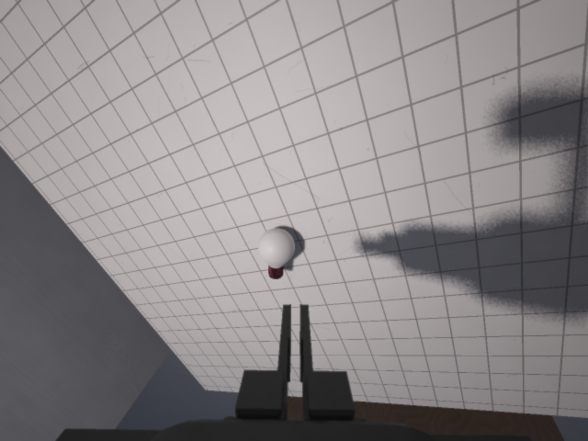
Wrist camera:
**Find the distance between the spot at pixel column 234, row 74 and the camera.**
214 millimeters.

**Please report the distance between the lens and the spot at pixel column 106, row 62.**
237 millimeters.

**How far from the spot at pixel column 106, row 62 is the bulb at column 276, row 250?**
233 millimeters.

**Depth reading at the spot at pixel column 109, row 166?**
299 millimeters.

**Give me the direct distance from the spot at pixel column 485, row 242 to the spot at pixel column 234, row 74.**
262 millimeters.

